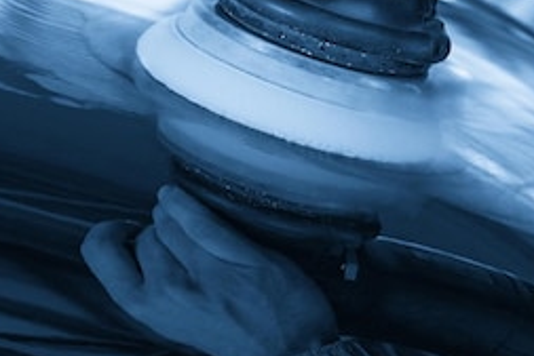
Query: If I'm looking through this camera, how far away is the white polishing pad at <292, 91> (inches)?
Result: 49.0 in
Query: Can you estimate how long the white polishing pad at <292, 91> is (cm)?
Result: 14.5 cm
